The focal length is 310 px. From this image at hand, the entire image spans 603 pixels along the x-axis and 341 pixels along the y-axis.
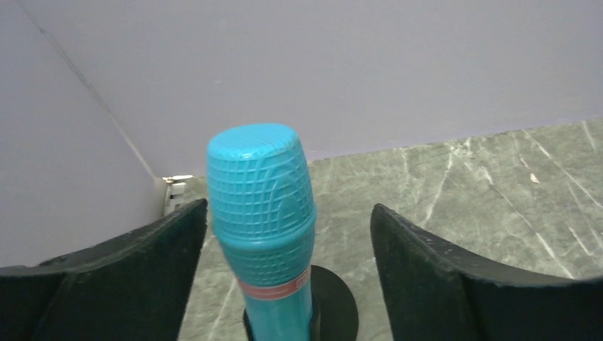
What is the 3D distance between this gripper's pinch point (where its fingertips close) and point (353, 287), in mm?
251

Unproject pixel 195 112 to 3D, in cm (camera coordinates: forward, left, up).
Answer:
(41.0, 14.1, 8.0)

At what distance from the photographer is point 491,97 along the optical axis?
42.8 cm

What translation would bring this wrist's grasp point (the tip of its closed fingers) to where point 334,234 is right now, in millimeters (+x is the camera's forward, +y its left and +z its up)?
(253, -50, -64)

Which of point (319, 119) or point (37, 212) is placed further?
point (319, 119)

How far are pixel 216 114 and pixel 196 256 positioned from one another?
0.308m

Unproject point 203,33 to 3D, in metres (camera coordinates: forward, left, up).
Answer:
(0.333, 0.106, 0.151)

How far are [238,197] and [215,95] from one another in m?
0.315

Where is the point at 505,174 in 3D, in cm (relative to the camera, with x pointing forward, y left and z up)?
(42.9, -28.9, -0.3)

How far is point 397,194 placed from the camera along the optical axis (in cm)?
42.8

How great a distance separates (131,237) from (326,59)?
1.065 ft

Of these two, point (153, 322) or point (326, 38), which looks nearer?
point (153, 322)

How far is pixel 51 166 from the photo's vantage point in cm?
29.2

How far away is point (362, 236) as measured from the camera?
39.6 centimetres

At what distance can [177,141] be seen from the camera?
1.457 feet

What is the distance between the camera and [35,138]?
28.0cm

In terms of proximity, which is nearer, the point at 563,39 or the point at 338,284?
the point at 338,284

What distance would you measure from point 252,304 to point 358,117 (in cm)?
34.1

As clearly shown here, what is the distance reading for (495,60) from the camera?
386mm

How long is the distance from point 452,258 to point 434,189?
1.231ft

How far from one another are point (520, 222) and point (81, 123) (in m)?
0.539

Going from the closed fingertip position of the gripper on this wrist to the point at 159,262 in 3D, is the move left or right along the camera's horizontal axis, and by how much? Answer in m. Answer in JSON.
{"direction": "left", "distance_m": 0.041}

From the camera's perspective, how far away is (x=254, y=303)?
139mm

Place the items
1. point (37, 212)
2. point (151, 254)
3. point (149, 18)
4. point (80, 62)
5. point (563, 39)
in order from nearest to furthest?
point (151, 254) → point (37, 212) → point (149, 18) → point (80, 62) → point (563, 39)

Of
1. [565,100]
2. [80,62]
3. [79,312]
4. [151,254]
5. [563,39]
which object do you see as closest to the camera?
[79,312]

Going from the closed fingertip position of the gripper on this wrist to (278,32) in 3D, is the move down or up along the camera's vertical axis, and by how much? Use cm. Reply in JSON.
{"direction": "up", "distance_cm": 17.3}

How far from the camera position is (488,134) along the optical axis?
47.5 centimetres
